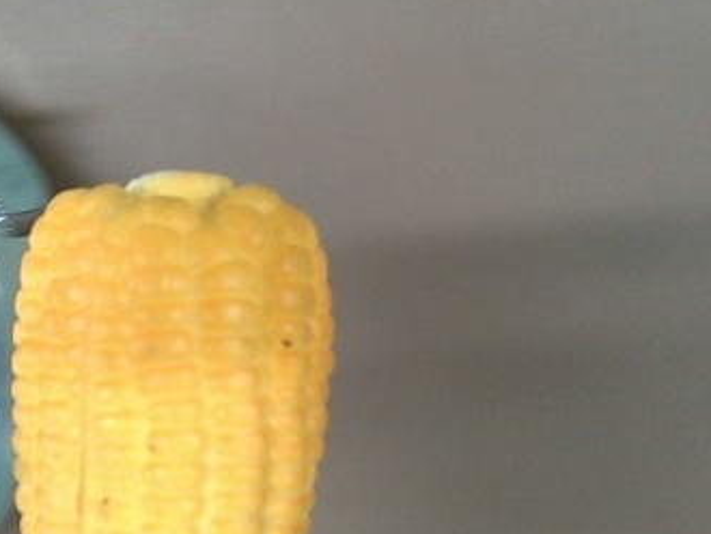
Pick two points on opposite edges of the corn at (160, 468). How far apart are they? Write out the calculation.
Physical span: about 4.4 cm
Opposite edges: (18, 468), (315, 468)
Apparent span = 315 - 18 = 297 px
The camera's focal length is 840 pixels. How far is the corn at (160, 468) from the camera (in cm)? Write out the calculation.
Distance = focal length * physical span / apparent span = 840 * 4.4 / 297 = 12.4 cm
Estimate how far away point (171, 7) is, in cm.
43.6
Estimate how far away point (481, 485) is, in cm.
47.8
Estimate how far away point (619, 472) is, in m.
0.47
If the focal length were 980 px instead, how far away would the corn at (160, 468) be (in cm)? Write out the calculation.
Distance = focal length * physical span / apparent span = 980 * 4.4 / 297 = 14.5 cm
